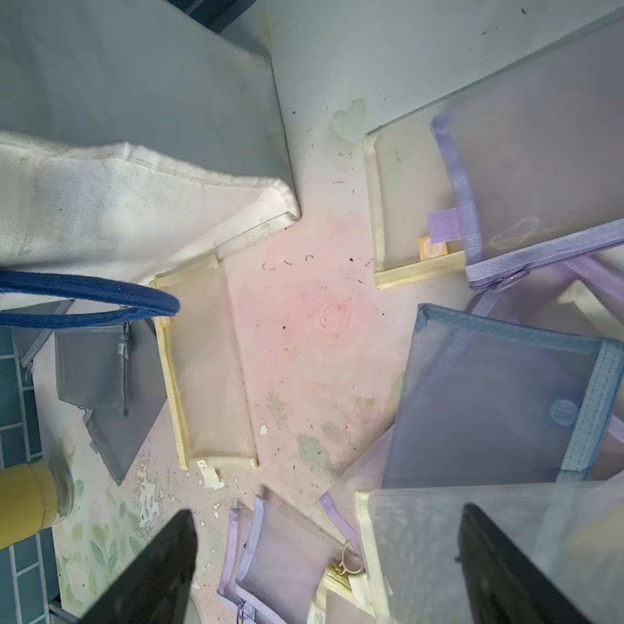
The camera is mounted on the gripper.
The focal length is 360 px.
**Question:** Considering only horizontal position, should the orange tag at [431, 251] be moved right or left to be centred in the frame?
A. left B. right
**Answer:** A

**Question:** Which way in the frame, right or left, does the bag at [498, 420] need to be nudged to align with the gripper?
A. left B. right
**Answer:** A

